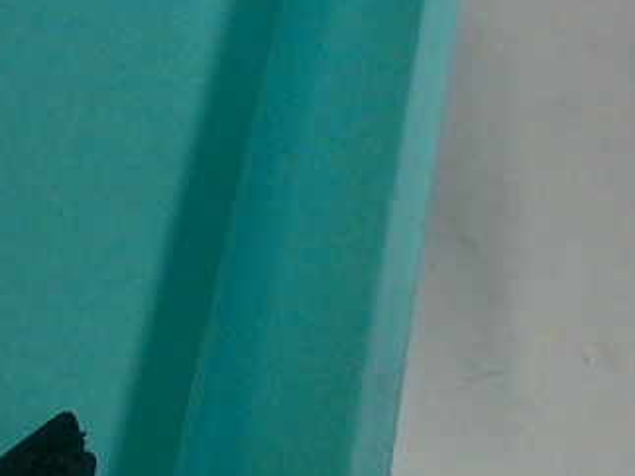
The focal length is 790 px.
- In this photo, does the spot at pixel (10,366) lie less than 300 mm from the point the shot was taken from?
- Yes.
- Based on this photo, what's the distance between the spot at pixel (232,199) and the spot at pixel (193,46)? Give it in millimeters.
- ~39 mm.
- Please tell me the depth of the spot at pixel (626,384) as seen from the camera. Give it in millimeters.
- ~197 mm.
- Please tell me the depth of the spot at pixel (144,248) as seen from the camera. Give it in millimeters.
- ~174 mm.
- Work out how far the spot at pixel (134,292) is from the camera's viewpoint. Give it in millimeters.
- ~171 mm.
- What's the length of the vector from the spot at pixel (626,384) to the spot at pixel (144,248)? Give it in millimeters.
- ~124 mm.
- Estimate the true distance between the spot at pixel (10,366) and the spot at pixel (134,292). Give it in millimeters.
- ~29 mm.
